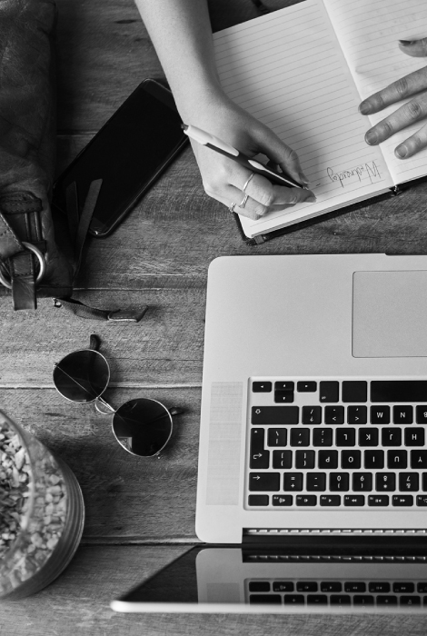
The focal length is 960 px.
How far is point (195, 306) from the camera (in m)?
0.86
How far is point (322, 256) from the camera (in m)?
0.84
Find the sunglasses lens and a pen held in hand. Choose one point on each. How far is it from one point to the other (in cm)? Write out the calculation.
Sunglasses lens: at (143, 426), depth ≈ 83.6 cm
Pen held in hand: at (239, 157), depth ≈ 80.2 cm
Gap across the image ≈ 24.4 cm
Depth gap = 83.6 - 80.2 = 3.4 cm
Straight-line distance = √(gap across the image² + depth gap²) = √(24.4² + 3.4²) = 24.6 cm
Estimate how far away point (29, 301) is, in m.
0.82
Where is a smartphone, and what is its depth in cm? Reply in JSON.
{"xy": [126, 155], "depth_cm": 88.1}
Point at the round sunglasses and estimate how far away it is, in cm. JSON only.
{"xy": [129, 417], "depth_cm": 84.2}
